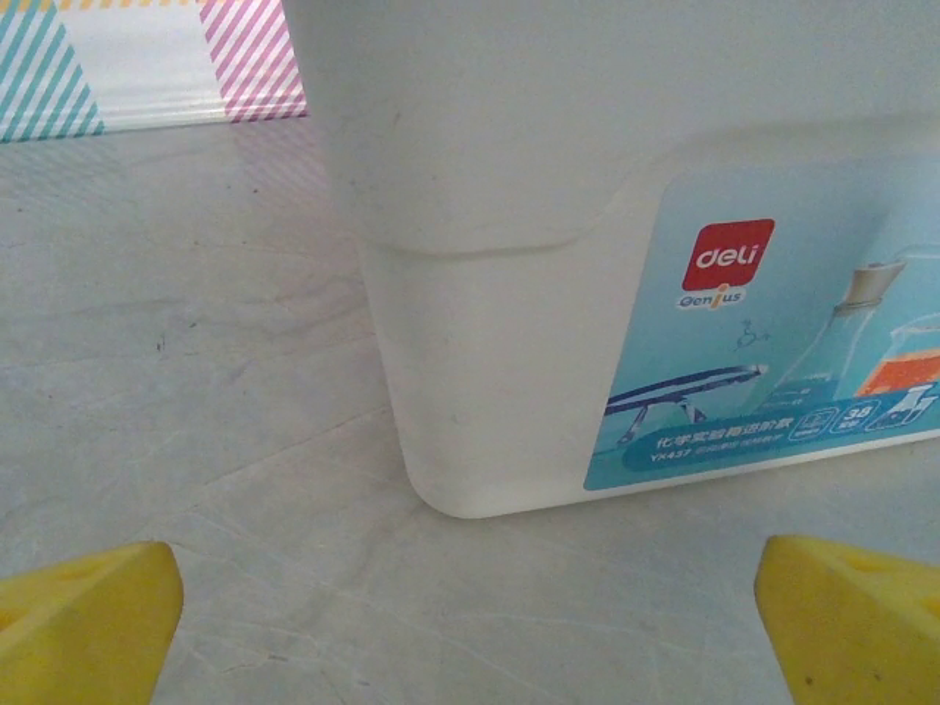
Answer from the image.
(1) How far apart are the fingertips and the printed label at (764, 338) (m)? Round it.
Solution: 0.09
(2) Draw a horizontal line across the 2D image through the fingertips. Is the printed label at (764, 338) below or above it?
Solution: above
